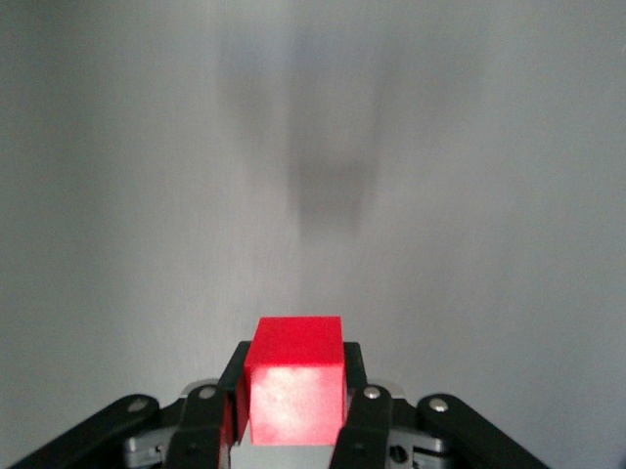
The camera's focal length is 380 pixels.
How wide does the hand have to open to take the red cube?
3.3 centimetres.
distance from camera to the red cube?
12.7 centimetres.
